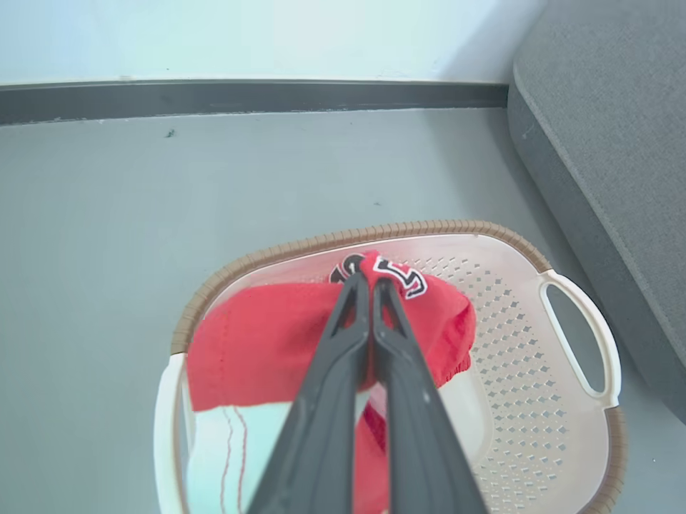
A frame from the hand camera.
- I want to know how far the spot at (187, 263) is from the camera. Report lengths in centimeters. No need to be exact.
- 38 cm
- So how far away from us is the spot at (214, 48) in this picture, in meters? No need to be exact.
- 0.40 m
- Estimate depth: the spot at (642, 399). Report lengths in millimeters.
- 414 mm
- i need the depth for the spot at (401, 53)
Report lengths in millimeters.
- 461 mm
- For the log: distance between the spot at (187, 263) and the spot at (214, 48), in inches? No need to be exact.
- 10 in
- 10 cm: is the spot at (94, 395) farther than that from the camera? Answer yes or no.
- yes
